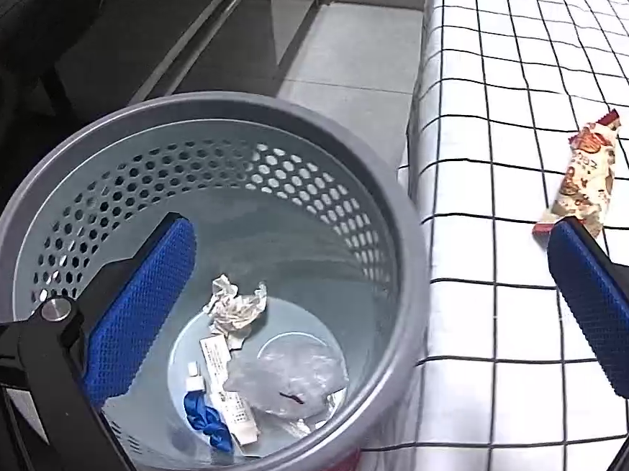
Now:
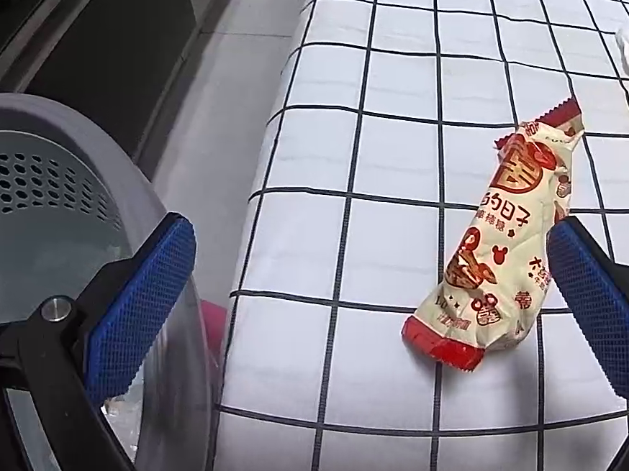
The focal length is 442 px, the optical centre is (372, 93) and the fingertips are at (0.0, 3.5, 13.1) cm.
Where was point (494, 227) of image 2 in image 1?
[580, 168]
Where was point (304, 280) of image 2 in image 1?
[473, 206]
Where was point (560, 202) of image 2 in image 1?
[611, 166]
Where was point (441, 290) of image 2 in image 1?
[554, 203]
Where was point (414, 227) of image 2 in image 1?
[530, 181]
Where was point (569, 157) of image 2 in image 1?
[613, 145]
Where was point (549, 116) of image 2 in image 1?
[601, 120]
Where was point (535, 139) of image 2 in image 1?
[594, 131]
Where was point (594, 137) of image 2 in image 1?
[626, 141]
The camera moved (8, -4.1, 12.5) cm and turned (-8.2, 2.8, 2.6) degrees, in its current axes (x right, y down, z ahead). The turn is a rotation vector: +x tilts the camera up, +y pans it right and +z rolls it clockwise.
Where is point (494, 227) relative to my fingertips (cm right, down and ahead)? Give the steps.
Same point in image 1: (580, 168)
Lens distortion: noticeable, but triangulation still works here
With the camera's turn undone = (580, 168) rotated by (8.2, -2.8, -2.6) degrees = (553, 94)
Parallax in y = 94 - 227 = -133 px
Pixels from centre = 94 - 93 = 1 px
Depth = (focal length * move down - pixels from centre * move ahead) / parallax = (442 * (-4.1) - 1 * 12.5) / (-133) = (-1812.2 - 12.5) / (-133) = -1824.7 / (-133) = 13.7 cm
Right of the camera ~ 4.0 cm
Down from the camera ~ 4.4 cm
From the fingertips = (right, down, depth) - fingertips = (4.0, 4.4, 13.7) - (0.0, 3.5, 13.1) = (4.0, 0.9, 0.6) cm
Is that point where the fingertips would close? maybe
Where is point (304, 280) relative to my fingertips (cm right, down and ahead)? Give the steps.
Same point in image 1: (473, 206)
Lens distortion: too large to triangulate
Depth by eye ~ 15.6 cm
Right of the camera ~ -2.6 cm
Down from the camera ~ 7.1 cm
From the fingertips = (right, down, depth) - fingertips = (-2.6, 7.1, 15.6) - (0.0, 3.5, 13.1) = (-2.6, 3.6, 2.5) cm
Is that point where the fingertips would close? no
